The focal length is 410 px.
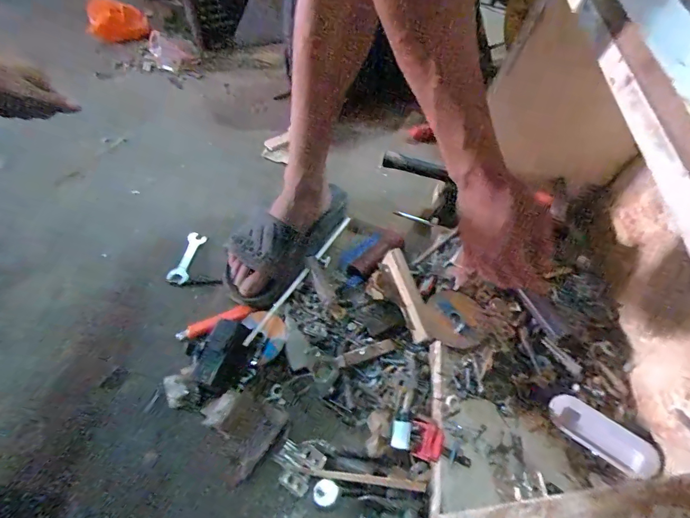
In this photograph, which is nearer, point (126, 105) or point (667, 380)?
point (667, 380)

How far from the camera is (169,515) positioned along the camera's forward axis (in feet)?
1.402

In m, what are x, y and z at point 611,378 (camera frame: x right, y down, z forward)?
(0.326, 0.146, 0.497)

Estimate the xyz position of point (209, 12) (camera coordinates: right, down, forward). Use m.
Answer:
(-0.314, -0.571, 0.940)

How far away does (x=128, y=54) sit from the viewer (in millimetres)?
993

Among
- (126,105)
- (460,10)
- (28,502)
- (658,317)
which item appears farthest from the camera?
(126,105)

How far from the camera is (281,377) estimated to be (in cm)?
51.8

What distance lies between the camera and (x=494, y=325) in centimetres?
52.6

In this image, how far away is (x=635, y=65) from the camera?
27.5 centimetres

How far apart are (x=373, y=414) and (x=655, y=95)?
1.333 ft

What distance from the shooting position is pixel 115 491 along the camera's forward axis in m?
0.439

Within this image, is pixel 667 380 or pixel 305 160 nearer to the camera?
pixel 667 380

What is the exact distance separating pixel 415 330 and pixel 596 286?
0.261 meters

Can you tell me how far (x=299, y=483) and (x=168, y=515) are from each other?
5.49 inches

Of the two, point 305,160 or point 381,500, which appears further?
point 305,160

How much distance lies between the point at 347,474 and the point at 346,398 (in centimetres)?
8.5

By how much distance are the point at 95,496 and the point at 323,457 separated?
247mm

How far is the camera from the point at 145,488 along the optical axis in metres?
0.442

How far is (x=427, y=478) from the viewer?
44.3cm

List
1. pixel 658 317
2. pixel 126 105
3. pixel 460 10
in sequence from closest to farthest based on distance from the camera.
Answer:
pixel 460 10
pixel 658 317
pixel 126 105

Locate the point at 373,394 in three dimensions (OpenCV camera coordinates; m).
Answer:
(0.036, 0.169, 0.507)

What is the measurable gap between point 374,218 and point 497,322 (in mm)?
303

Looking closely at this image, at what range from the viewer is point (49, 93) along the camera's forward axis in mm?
481
